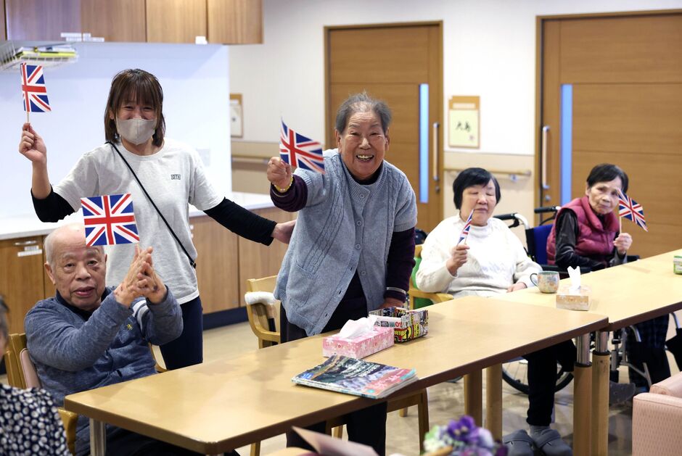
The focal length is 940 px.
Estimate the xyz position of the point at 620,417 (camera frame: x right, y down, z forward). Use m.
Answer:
(1.27, 0.86, 4.27)

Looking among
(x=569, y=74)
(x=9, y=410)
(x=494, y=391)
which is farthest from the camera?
(x=569, y=74)

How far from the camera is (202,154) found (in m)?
6.49

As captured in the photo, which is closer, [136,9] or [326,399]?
[326,399]

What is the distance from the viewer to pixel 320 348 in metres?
2.91

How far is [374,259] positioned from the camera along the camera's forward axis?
3.10 m

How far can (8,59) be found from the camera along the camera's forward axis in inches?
208

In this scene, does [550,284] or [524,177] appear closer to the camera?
[550,284]

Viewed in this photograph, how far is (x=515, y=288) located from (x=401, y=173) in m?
1.33

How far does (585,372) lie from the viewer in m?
3.36

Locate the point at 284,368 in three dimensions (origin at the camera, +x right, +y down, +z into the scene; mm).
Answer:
(-162, 406, 2701)

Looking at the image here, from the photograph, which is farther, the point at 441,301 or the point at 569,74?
the point at 569,74

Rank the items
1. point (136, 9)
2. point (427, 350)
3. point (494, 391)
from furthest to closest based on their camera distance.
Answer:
point (136, 9) > point (494, 391) > point (427, 350)

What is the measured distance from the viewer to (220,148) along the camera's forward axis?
6594mm

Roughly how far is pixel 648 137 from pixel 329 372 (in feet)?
15.9

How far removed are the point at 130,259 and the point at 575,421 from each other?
1.66 metres

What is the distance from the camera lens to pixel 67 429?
2.54m

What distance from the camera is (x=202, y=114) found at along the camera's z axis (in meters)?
6.44

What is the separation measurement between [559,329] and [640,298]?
2.44ft

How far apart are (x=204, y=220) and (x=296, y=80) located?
3.24 meters

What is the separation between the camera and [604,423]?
3.44m

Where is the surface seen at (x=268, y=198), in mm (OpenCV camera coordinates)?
(-494, -201, 6344)

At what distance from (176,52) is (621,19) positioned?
3.17 m
